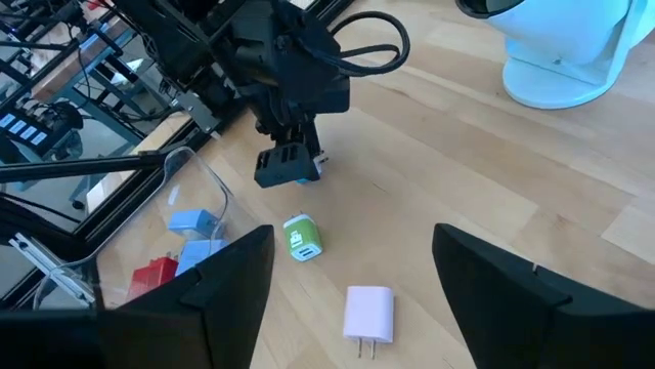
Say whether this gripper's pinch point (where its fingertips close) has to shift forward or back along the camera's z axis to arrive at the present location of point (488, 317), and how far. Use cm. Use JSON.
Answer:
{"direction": "back", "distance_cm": 3.2}

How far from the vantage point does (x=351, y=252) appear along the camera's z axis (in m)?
0.361

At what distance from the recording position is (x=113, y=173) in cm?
71.0

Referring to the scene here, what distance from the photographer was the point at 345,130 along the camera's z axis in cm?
46.4

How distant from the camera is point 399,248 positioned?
1.112ft

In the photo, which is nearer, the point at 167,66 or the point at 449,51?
the point at 449,51

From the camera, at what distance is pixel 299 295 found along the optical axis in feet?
1.185

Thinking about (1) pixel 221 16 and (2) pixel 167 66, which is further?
(2) pixel 167 66

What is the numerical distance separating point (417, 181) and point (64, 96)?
71.77 inches

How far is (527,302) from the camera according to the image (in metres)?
0.064

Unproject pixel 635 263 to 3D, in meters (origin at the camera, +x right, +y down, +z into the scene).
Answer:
(0.234, 0.061, 0.250)

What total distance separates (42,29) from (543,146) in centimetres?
222.4

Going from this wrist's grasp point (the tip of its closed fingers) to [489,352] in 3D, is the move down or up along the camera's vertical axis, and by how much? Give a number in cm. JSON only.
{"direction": "down", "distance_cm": 2.1}

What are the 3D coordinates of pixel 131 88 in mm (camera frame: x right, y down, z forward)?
(-1613, -778, 2728)

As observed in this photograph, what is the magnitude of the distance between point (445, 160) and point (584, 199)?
0.130 m

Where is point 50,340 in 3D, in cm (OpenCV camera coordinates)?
(-2.9, 1.7, 3.5)

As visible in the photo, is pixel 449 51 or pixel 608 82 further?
pixel 449 51

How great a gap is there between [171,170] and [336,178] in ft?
1.115

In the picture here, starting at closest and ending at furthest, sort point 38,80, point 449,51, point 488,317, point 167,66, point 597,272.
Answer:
point 488,317 → point 597,272 → point 449,51 → point 167,66 → point 38,80

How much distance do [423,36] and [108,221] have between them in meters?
0.609

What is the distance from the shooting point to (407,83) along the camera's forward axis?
45.7cm

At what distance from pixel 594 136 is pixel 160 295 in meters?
0.383

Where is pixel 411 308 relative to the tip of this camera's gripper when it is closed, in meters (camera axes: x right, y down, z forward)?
(0.068, 0.096, 0.195)

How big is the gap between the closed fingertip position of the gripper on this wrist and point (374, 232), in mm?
258

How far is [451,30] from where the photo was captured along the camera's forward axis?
1.553 ft

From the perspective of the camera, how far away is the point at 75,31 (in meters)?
1.527

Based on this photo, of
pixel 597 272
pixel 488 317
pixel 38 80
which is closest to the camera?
pixel 488 317
